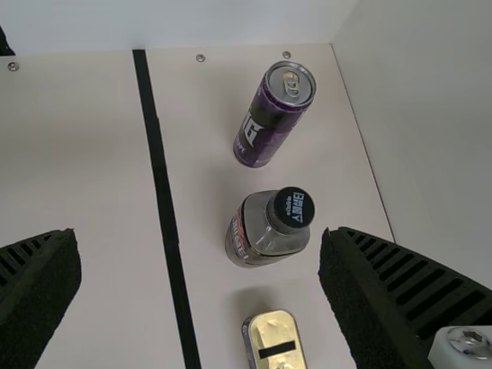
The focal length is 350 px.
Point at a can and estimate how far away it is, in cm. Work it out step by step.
Position in the image: (288, 87)
Endpoints: (251, 103), (294, 125)
Size in pixels = √((294 - 251)² + (125 - 103)²) = 48 px
Physical size ≈ 5.3 cm
Depth = focal length · physical size / size in pixels = 350 · 5.3 / 48 = 38.6 cm
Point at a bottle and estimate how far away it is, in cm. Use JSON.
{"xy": [267, 231], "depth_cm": 32.6}
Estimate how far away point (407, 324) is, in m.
0.069
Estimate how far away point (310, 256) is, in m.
0.473
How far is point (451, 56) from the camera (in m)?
0.384
